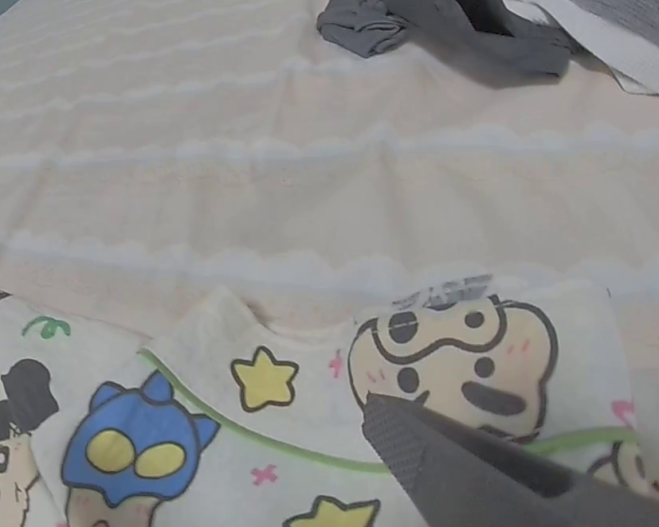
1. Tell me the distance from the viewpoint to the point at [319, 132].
Depth: 21.6cm.
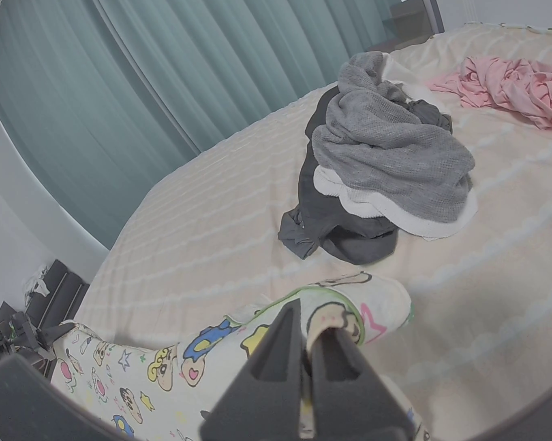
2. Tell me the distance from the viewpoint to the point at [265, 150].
Depth: 63.7cm.
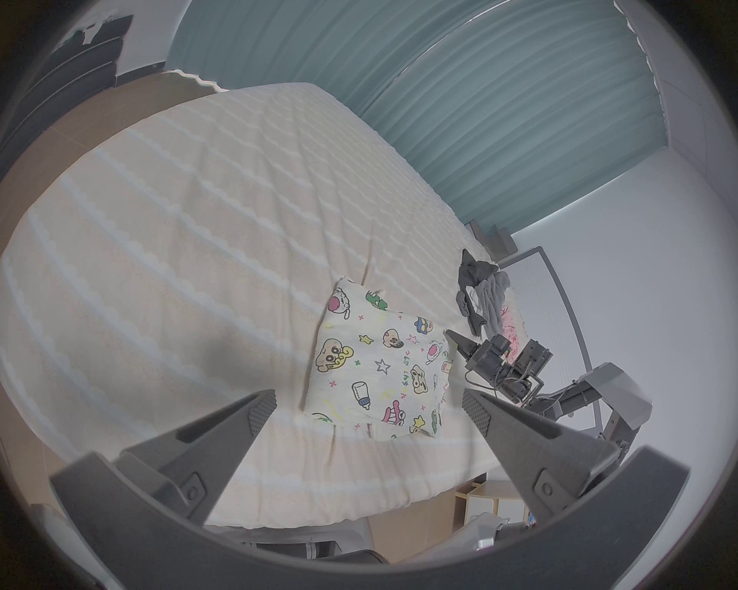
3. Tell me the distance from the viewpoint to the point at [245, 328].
Depth: 21.5cm.
